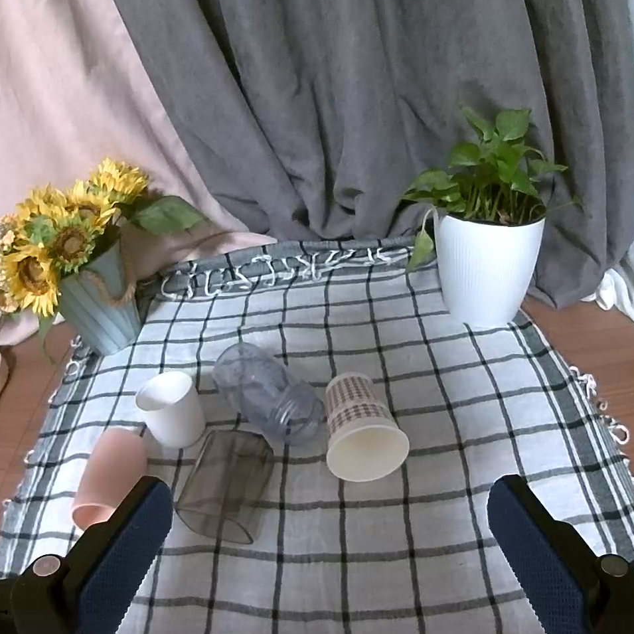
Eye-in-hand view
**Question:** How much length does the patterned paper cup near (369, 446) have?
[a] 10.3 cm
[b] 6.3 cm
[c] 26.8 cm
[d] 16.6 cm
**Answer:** [a]

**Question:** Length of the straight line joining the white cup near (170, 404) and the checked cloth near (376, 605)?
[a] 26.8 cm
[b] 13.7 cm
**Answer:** [a]

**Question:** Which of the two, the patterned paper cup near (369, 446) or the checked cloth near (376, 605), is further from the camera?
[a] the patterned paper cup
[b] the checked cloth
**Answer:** [a]

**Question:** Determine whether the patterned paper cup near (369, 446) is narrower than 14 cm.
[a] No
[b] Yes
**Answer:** [b]

